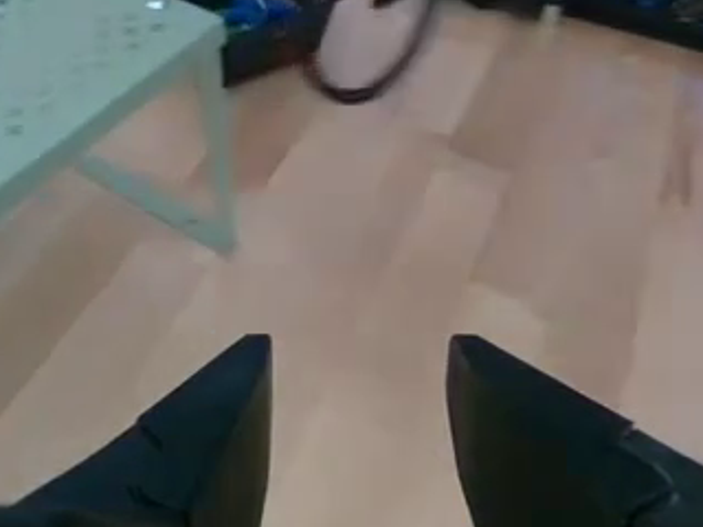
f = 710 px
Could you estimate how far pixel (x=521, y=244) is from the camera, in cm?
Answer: 44.3 centimeters
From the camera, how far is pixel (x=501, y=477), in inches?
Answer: 3.4 inches
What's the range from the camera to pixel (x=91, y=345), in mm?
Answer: 373 millimeters
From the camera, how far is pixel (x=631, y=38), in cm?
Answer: 59.1 centimeters
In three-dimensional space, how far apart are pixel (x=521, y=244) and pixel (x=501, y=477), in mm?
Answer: 367 millimeters
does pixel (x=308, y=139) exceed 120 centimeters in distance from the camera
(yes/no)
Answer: No
